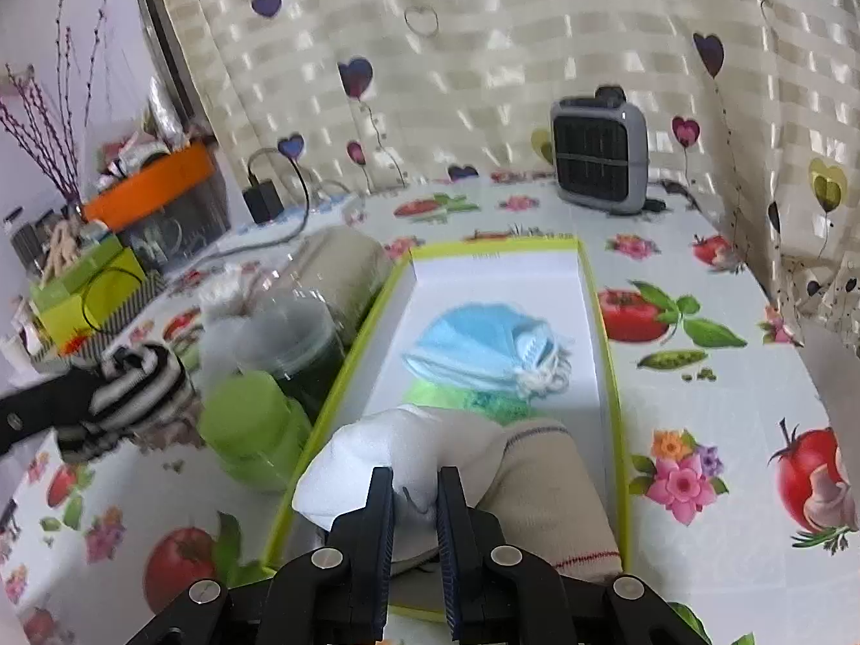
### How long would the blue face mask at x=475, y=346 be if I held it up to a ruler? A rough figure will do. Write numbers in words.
Ten centimetres.

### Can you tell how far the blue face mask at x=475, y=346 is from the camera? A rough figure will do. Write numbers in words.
Twenty-two centimetres.

